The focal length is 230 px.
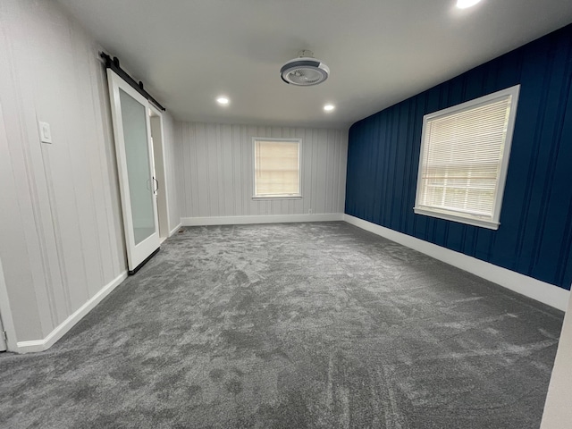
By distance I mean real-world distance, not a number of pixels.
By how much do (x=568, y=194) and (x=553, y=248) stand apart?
0.51 metres

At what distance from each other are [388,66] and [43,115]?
10.8 feet

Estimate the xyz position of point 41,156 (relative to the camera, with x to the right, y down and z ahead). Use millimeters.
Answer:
(-1671, -394, 1576)

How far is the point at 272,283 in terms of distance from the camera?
257cm

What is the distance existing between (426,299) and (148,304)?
264cm

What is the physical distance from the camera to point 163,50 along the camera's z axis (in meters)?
2.41

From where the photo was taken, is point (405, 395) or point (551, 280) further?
point (551, 280)

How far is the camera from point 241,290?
7.89ft

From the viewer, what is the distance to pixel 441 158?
10.9 ft

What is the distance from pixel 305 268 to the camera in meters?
3.00

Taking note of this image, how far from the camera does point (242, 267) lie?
119 inches

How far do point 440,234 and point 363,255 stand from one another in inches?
44.0

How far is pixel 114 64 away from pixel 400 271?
13.2 ft

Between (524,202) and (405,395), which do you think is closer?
(405,395)

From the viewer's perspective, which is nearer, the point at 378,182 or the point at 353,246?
the point at 353,246

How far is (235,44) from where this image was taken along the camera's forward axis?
90.4 inches

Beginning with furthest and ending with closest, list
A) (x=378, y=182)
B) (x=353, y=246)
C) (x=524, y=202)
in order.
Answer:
(x=378, y=182) > (x=353, y=246) > (x=524, y=202)

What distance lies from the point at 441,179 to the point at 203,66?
353cm

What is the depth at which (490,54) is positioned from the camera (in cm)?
249

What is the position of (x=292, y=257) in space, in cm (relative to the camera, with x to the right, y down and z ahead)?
(10, 64, 340)

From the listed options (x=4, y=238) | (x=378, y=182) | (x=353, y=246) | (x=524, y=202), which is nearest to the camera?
(x=4, y=238)

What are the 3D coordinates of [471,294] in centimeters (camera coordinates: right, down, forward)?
(190, 82, 236)

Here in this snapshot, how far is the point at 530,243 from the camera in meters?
2.33
